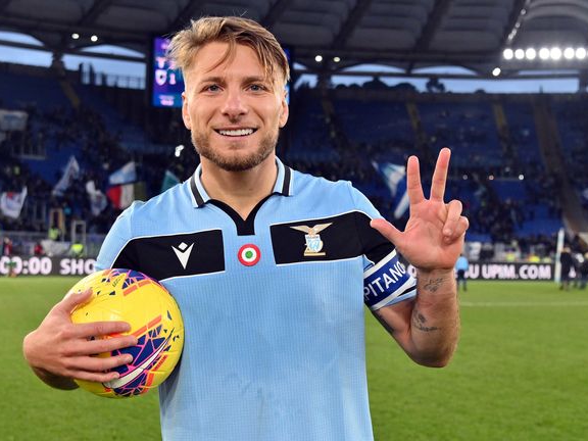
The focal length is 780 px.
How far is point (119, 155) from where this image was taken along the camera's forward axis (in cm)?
4374

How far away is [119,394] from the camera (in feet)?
7.74

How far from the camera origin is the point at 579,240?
129ft

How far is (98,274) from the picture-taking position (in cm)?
237

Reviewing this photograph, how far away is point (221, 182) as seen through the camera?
2464 millimetres

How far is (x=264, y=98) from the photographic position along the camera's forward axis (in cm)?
237

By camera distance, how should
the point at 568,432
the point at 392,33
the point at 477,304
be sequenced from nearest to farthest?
the point at 568,432 → the point at 477,304 → the point at 392,33

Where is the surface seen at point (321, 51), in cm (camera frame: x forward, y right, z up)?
(4453, 154, 966)

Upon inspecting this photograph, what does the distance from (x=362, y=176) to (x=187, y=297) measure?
44.7m

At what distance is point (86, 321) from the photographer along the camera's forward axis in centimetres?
223

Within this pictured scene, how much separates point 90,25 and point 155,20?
11.1ft

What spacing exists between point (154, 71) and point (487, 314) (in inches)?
932

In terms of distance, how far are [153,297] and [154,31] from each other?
1587 inches

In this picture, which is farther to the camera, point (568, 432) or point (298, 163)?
point (298, 163)

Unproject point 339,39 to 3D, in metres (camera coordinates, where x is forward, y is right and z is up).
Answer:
(43.51, 2.53, 10.11)

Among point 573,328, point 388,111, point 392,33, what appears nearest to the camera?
point 573,328

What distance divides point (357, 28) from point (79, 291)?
42.6 meters

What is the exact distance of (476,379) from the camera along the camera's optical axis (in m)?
8.41

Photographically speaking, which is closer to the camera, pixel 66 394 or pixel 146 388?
pixel 146 388

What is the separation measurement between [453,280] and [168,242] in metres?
0.89

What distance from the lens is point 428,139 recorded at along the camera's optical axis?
50370mm

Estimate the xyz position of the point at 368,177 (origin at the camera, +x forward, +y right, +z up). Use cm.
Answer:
(4708, 445, 261)

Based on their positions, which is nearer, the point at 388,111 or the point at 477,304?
the point at 477,304
